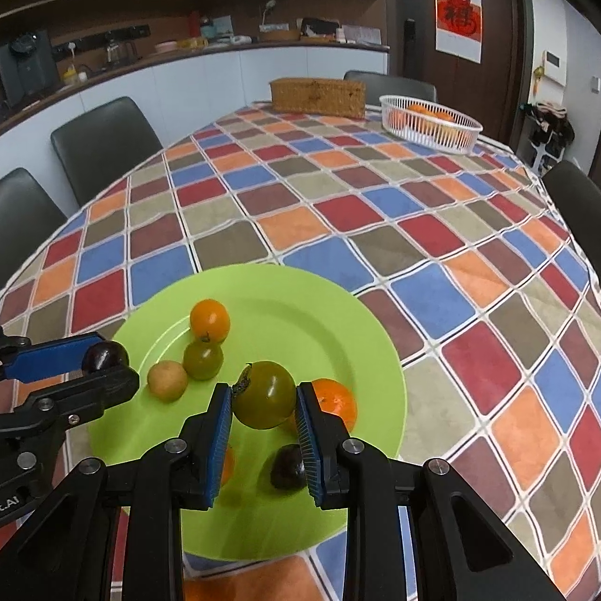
Suppose the robot picks up the pale tan fruit at [167, 380], then the small dark fruit at [288, 467]. Which way does its hand move between the picks, left or right?
right

If someone said the mandarin at [336, 403] is to the right of the small green tomato at [204, 359] in this photo, would they be right?
yes

